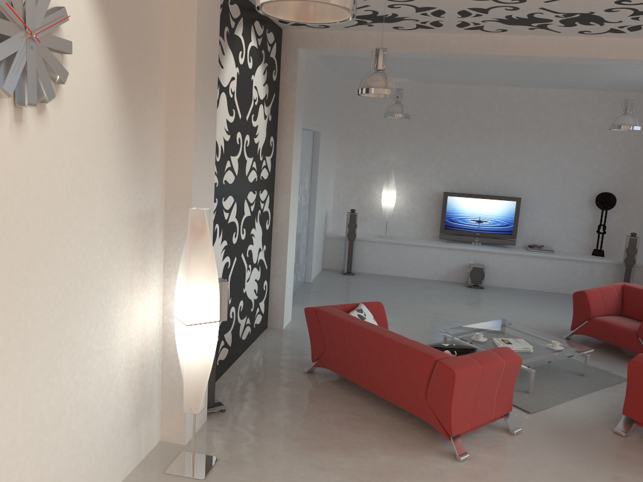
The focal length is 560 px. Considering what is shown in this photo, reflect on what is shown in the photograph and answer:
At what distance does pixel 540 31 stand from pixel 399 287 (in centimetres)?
480

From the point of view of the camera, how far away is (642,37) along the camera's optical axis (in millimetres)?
5538

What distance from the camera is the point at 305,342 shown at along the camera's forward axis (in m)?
6.40

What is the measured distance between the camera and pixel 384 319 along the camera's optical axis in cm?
570

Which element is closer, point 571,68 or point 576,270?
point 571,68

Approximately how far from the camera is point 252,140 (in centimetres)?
559

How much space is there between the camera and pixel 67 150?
2.75 m

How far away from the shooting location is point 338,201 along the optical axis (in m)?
10.8

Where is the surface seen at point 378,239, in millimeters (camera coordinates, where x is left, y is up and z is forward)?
(-1043, 29, 10110)

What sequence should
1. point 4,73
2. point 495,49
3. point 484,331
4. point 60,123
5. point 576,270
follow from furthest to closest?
1. point 576,270
2. point 484,331
3. point 495,49
4. point 60,123
5. point 4,73

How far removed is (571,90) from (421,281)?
4.24 meters

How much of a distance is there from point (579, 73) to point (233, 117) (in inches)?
217

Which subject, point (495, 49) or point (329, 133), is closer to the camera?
point (495, 49)

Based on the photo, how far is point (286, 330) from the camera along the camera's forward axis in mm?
6771

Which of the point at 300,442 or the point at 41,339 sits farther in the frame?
the point at 300,442

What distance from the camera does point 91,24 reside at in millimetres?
2849

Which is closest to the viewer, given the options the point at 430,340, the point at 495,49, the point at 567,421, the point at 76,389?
the point at 76,389

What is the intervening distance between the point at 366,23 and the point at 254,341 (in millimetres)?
3640

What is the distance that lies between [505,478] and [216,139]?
11.2 feet

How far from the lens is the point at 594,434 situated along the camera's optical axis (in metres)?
4.65

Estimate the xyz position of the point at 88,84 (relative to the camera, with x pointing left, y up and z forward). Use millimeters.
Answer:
(1200, 808, 2871)

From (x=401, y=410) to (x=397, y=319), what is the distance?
2.72 metres

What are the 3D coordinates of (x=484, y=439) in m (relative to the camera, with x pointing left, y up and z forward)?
(-1.30, -1.59, 4.44)
